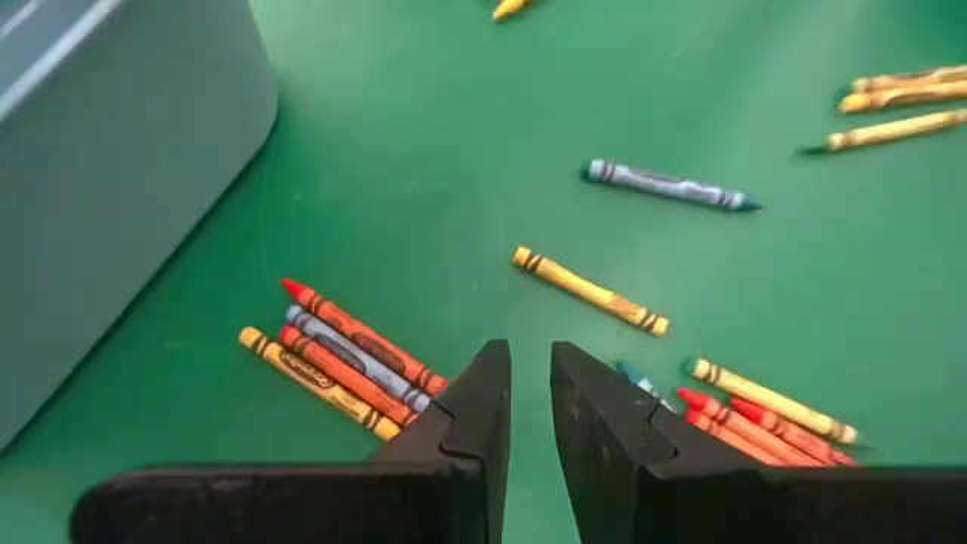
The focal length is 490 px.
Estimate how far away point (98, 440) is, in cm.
21.4
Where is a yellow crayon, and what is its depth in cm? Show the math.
Location: (535, 263)
Opposite edges: (514, 254), (666, 329)
Size in the image = sqrt((666 - 514)^2 + (329 - 254)^2) = 169 px
Physical size ≈ 8.0 cm
Distance from the camera = focal length * physical size / size in the image = 490 * 8.0 / 169 = 23.2 cm
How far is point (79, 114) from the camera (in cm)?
13.7
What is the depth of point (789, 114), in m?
0.261
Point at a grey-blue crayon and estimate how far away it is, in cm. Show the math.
Location: (606, 173)
Opposite edges: (584, 167), (760, 204)
Size in the image = sqrt((760 - 584)^2 + (204 - 167)^2) = 180 px
Physical size ≈ 9.2 cm
Distance from the camera = focal length * physical size / size in the image = 490 * 9.2 / 180 = 25.0 cm
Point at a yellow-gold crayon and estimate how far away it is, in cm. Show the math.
Location: (710, 372)
Opposite edges: (685, 361), (855, 439)
Size in the image = sqrt((855 - 685)^2 + (439 - 361)^2) = 187 px
Physical size ≈ 8.3 cm
Distance from the camera = focal length * physical size / size in the image = 490 * 8.3 / 187 = 21.7 cm
